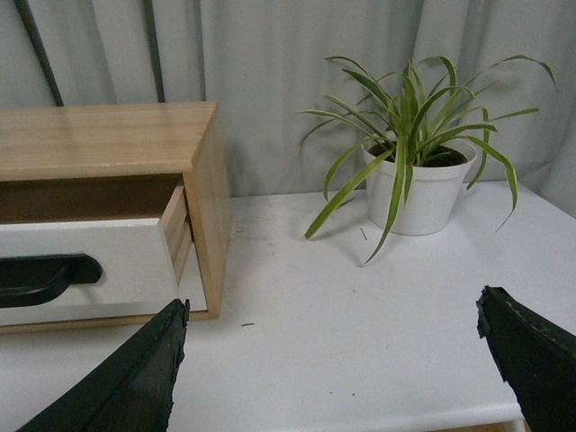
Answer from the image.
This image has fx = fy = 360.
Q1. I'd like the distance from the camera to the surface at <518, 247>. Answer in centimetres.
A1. Approximately 57.5 cm.

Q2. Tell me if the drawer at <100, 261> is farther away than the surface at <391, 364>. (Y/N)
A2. N.

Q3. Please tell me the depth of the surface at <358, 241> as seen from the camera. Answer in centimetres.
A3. Approximately 59.9 cm.

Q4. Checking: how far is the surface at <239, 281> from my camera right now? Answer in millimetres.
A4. Approximately 519 mm.

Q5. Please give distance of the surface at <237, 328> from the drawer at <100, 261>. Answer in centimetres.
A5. Approximately 20.6 cm.

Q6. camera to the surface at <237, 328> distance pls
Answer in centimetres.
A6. Approximately 44.1 cm.

